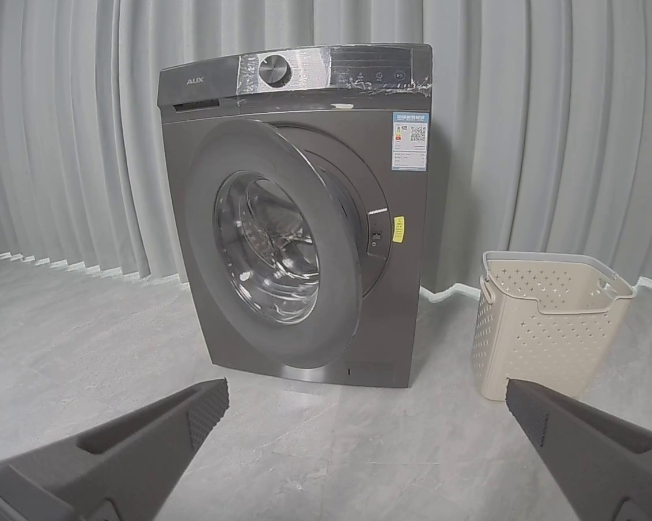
The distance between the camera and the spot at (x=498, y=139) comes out to 94.5 centimetres.
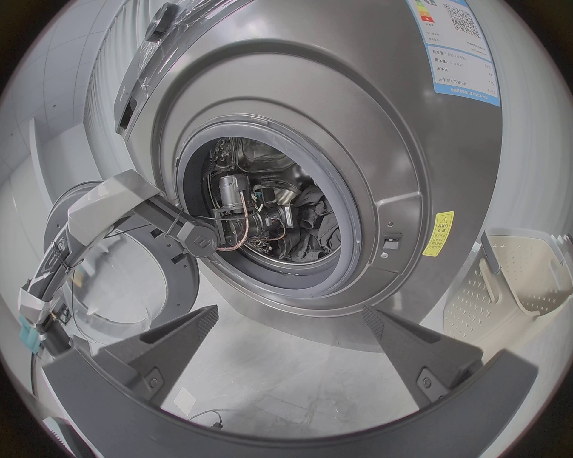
The distance between the camera and the spot at (x=240, y=341) comes out to 51.4 centimetres.
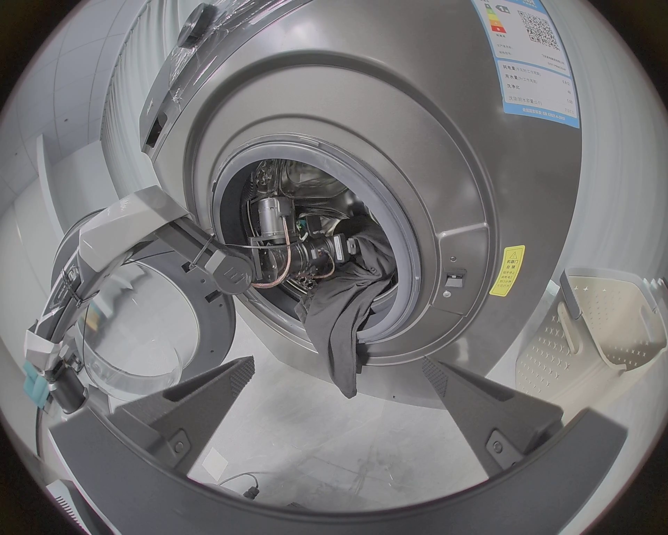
The distance between the camera and the spot at (x=428, y=192) comes out to 12.3 centimetres.
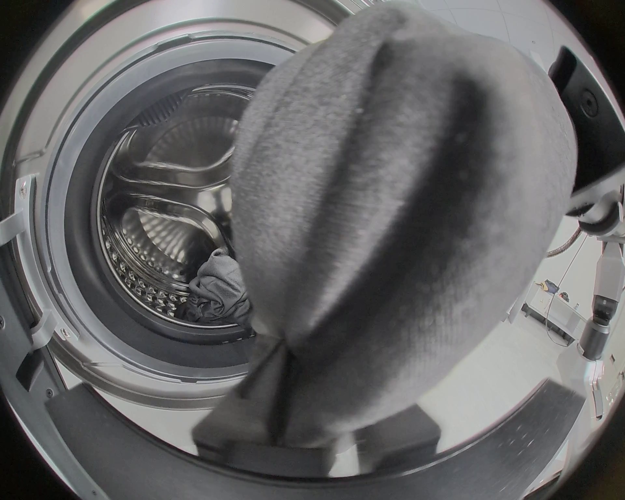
The distance between the camera and the spot at (x=167, y=342) comes out to 13.8 centimetres.
